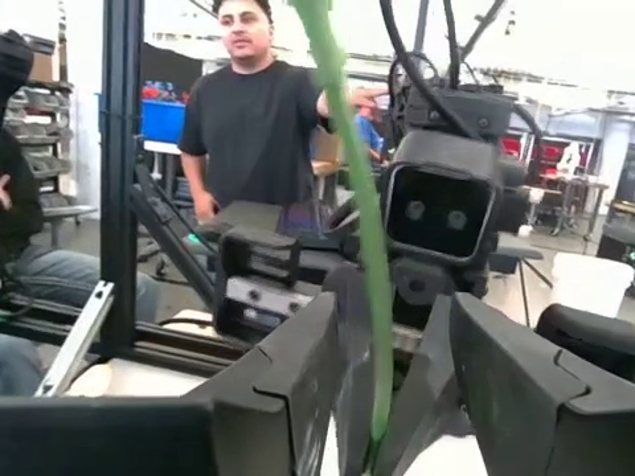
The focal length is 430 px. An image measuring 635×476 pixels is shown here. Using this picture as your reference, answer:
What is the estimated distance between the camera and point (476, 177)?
18.2 cm

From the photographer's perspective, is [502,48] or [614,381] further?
[502,48]

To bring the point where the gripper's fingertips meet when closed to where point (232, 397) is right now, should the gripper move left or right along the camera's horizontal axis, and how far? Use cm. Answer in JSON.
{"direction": "left", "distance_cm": 3.2}

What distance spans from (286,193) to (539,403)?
1.269 metres

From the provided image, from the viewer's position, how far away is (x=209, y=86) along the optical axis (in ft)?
4.424

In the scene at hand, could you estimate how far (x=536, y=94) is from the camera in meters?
4.326

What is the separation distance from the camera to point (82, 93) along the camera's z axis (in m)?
3.597

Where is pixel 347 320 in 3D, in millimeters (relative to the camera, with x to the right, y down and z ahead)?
(14, 37, 188)

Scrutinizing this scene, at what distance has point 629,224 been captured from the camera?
13.024 feet

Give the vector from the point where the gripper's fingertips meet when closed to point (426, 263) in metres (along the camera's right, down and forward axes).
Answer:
(0.033, -0.006, 0.095)

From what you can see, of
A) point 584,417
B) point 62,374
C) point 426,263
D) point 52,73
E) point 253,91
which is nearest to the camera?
point 584,417

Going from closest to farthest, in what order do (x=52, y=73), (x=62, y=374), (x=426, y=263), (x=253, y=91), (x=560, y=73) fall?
1. (x=426, y=263)
2. (x=62, y=374)
3. (x=253, y=91)
4. (x=52, y=73)
5. (x=560, y=73)

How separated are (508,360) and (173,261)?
1.682ft

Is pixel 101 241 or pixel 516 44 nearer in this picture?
pixel 101 241

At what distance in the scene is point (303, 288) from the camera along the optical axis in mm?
221

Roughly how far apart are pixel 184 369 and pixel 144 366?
52mm

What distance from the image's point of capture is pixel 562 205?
171.83 inches

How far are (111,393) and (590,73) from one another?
5.117 metres

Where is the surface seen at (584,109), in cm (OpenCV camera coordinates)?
(282.1, -136.7, 424.3)

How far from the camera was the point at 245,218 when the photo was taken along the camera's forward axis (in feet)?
3.783

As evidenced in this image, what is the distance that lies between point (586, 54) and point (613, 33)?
11.51 inches

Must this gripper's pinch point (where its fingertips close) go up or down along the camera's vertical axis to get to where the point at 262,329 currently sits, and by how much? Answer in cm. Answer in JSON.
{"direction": "down", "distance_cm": 2.8}

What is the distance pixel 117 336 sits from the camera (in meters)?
0.577

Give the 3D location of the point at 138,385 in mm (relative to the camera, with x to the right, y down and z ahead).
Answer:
(-213, 177, 528)

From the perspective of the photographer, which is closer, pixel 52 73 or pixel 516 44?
pixel 52 73

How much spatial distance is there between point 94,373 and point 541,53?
495.4 cm

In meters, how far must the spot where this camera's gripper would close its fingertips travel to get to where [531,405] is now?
0.047
